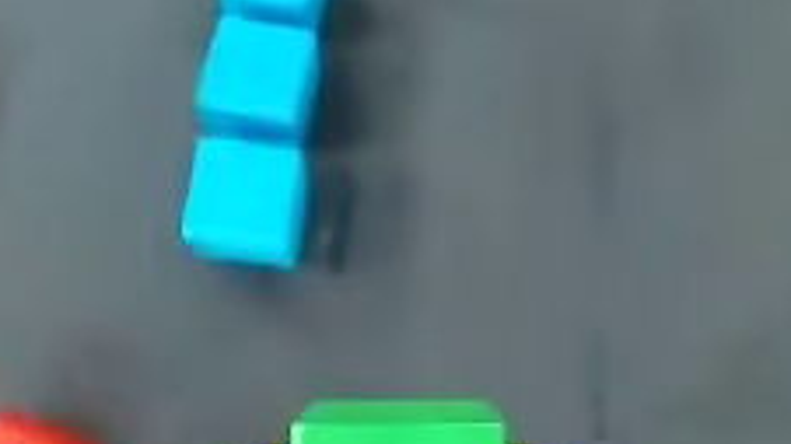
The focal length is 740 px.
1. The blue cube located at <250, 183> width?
3.5 centimeters
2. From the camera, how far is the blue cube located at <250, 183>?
20.2 centimeters
